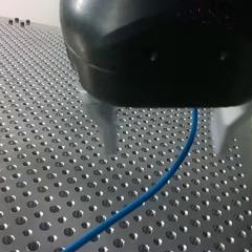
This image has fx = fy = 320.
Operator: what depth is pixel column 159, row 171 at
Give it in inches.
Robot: 13.2 inches.
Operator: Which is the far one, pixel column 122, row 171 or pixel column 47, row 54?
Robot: Pixel column 47, row 54.
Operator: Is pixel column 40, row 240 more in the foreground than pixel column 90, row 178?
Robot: Yes.
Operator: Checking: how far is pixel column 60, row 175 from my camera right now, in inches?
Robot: 12.2 inches.
